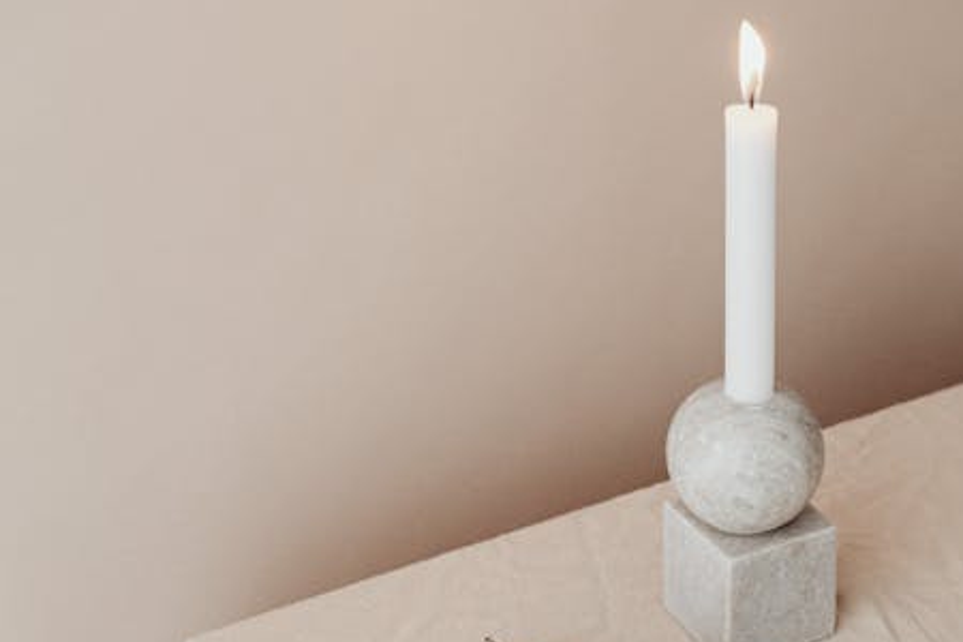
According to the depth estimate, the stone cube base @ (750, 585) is 1115 millimetres from the camera.
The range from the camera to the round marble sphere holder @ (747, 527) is 1112 millimetres.
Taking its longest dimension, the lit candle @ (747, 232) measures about 165 millimetres.
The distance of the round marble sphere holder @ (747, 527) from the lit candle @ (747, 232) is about 128 millimetres.
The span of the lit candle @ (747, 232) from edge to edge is 20 millimetres.
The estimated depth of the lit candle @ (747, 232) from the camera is 1106 millimetres.
